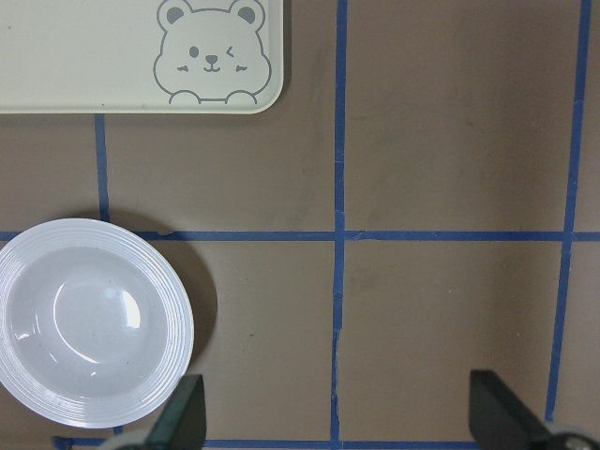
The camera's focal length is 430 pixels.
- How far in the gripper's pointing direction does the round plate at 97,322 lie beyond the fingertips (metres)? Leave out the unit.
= 0.302
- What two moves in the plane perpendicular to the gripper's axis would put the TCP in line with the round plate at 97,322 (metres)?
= 0.234 to the left, 0.075 down
